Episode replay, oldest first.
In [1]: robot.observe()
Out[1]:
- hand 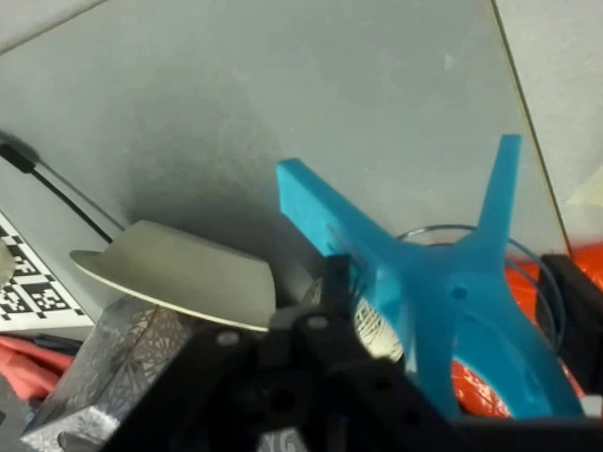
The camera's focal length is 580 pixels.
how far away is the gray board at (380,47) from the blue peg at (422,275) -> The blue peg at (422,275) and the gray board at (380,47) are 0.20 m apart.
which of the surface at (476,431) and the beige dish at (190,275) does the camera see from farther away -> When the surface at (476,431) and the beige dish at (190,275) are compared by camera distance, the farther is the beige dish at (190,275).
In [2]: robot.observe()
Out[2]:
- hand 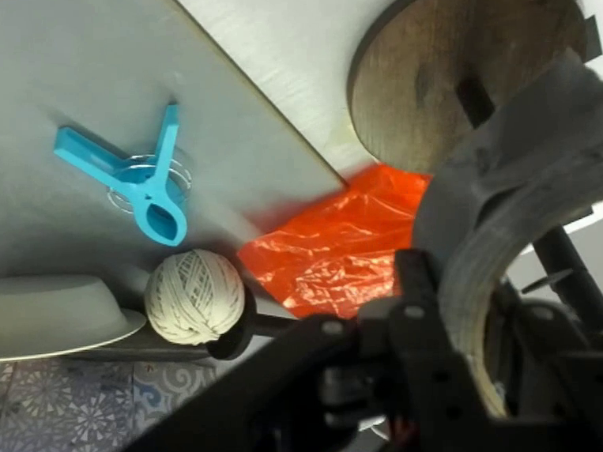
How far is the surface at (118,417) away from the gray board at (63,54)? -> The distance from the surface at (118,417) to the gray board at (63,54) is 0.33 m.
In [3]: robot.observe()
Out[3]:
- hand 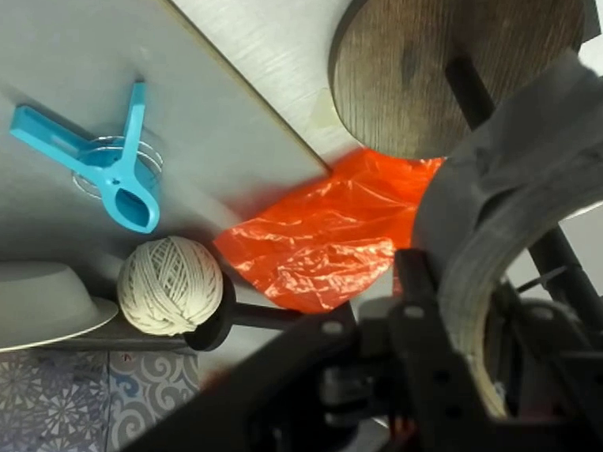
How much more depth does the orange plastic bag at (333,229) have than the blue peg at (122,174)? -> The extra depth of the orange plastic bag at (333,229) over the blue peg at (122,174) is 0.09 m.
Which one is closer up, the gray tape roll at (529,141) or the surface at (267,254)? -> Between the gray tape roll at (529,141) and the surface at (267,254), the one closer to the camera is the gray tape roll at (529,141).
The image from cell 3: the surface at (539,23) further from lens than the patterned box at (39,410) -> no
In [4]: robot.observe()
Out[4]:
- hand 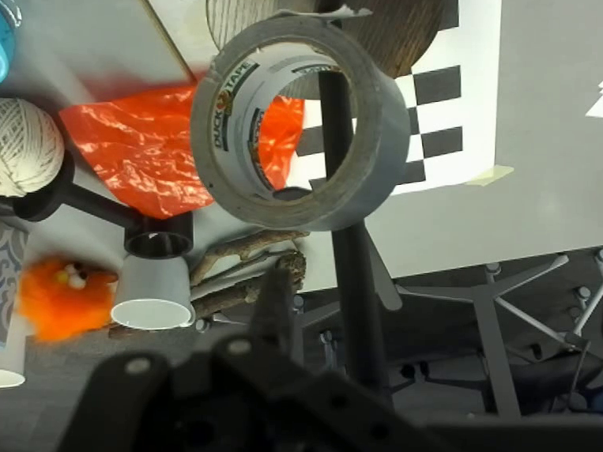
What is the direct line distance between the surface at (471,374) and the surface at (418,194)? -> In the real scene, the surface at (471,374) and the surface at (418,194) are separated by 2.55 m, point to point.
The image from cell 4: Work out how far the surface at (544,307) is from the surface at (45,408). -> From the surface at (544,307) to the surface at (45,408) it is 3.24 m.
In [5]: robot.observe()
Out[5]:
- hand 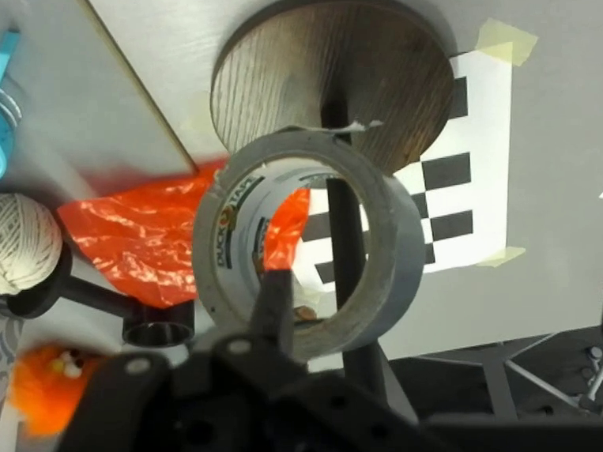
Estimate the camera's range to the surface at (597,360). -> The estimated depth of the surface at (597,360) from the camera is 2.30 m.
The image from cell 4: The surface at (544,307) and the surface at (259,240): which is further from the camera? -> Looking at the surface at (544,307) and the surface at (259,240), the one further back is the surface at (544,307).
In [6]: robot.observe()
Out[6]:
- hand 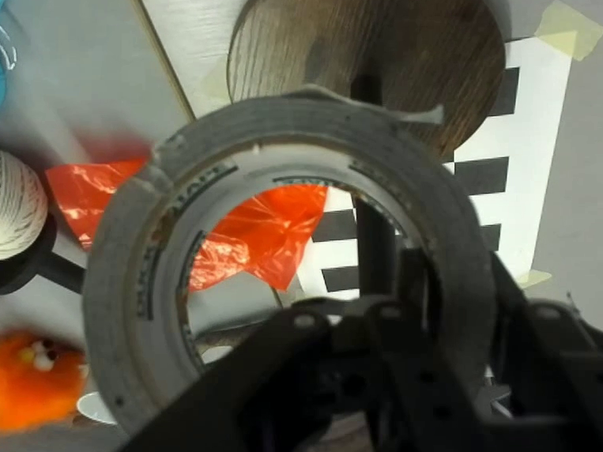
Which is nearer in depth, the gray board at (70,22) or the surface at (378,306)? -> Measured from the camera, the closer of the gray board at (70,22) and the surface at (378,306) is the surface at (378,306).
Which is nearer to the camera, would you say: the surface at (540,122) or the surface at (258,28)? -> Of the surface at (540,122) and the surface at (258,28), the one in front from the camera's view is the surface at (258,28).
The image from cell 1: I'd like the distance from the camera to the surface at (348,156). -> Relative to the camera, the surface at (348,156) sits at a depth of 0.38 m.
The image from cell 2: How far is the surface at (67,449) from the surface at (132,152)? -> The Euclidean distance from the surface at (67,449) to the surface at (132,152) measures 0.26 m.
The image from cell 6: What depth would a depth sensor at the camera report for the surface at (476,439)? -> The picture puts the surface at (476,439) at a depth of 0.08 m.
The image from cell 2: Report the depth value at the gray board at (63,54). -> The gray board at (63,54) has a depth from the camera of 0.35 m.
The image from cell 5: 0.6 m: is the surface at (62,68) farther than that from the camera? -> no
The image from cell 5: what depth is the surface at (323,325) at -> Measured from the camera, the surface at (323,325) is 0.24 m away.
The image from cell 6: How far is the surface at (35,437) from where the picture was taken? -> The surface at (35,437) has a depth from the camera of 3.11 m.
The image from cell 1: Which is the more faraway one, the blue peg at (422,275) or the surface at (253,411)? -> Between the blue peg at (422,275) and the surface at (253,411), the more distant from the lens is the blue peg at (422,275).
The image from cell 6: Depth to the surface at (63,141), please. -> The picture puts the surface at (63,141) at a depth of 0.41 m.
